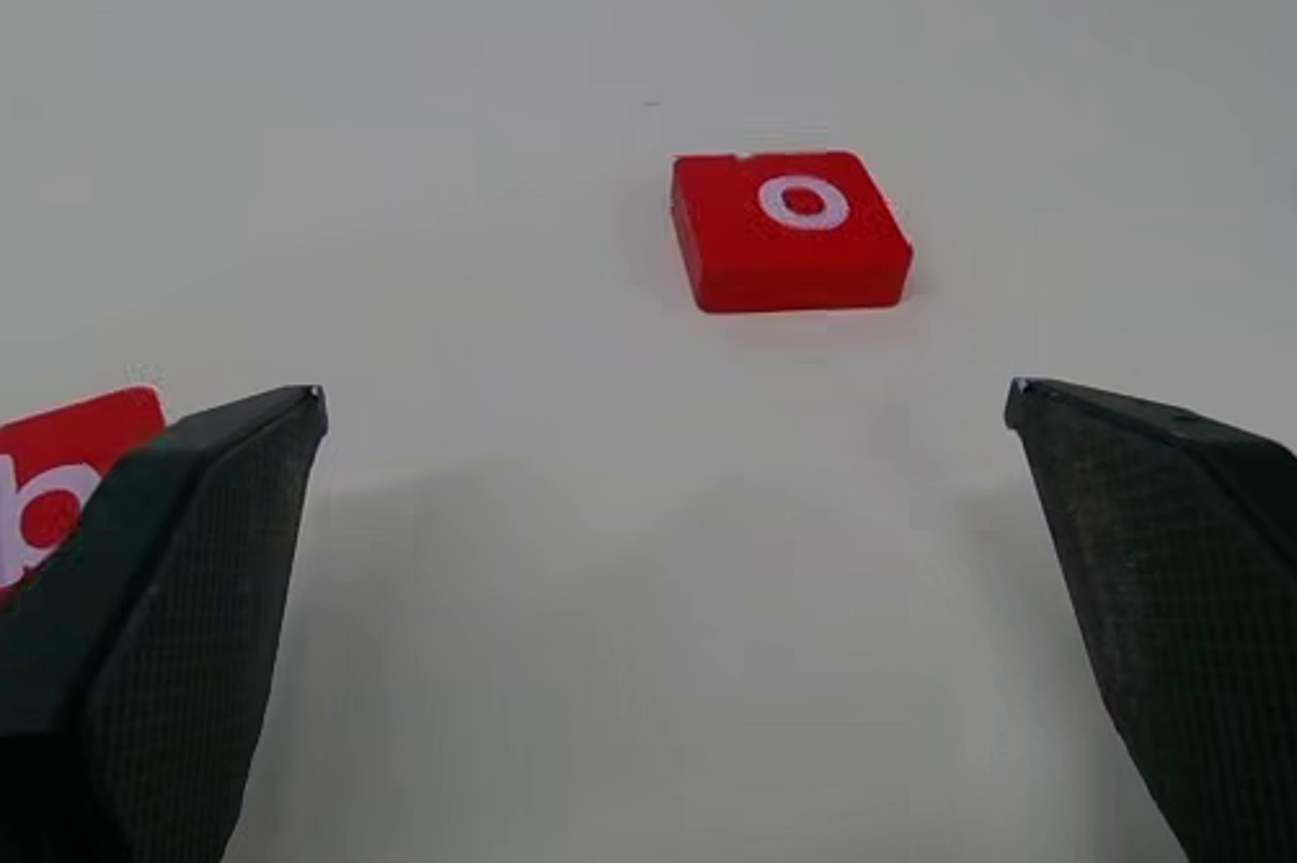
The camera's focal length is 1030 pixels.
As far as I can tell, the red block at pixel x=776, y=231 is 15.5 cm from the camera.
The red block at pixel x=776, y=231 has a width of 3.3 cm.
